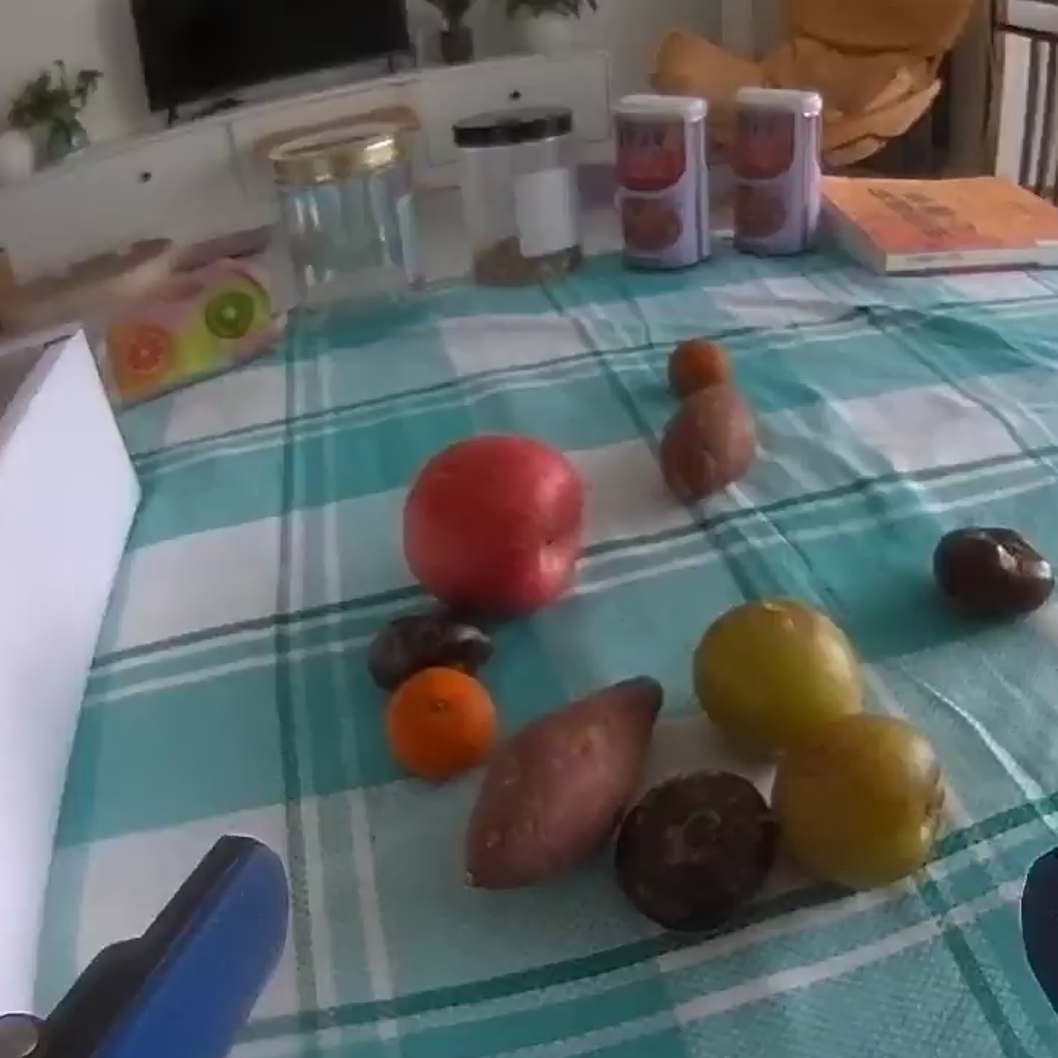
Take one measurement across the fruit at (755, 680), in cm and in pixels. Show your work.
Actual size ≈ 4.9 cm
Edges: (701, 709), (845, 634)
Size in the image = √((845 − 701)² + (709 − 634)²) = 162 px
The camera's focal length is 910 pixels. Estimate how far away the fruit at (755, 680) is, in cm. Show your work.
Depth = focal length × actual size / size in the image = 910 × 4.9 / 162 = 27.5 cm
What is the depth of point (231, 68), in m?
2.252
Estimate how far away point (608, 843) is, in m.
0.262
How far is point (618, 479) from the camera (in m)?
0.410
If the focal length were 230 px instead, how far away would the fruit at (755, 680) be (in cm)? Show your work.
Depth = focal length × actual size / size in the image = 230 × 4.9 / 162 = 7.0 cm
